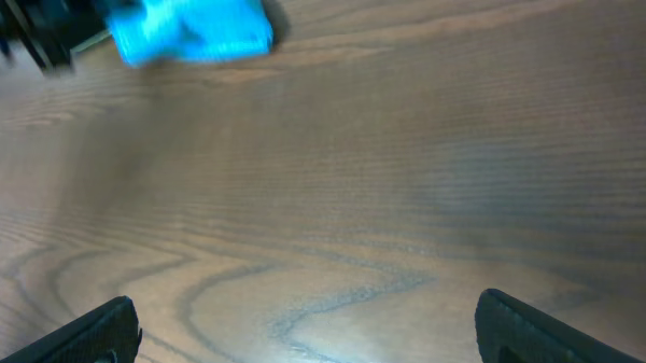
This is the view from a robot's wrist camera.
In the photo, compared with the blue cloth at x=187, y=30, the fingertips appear lower.
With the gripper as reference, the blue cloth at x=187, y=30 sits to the left.
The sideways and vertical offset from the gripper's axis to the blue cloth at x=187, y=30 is 10.3 cm left and 7.4 cm up.
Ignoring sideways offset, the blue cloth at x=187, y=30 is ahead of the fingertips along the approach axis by 27.8 cm.
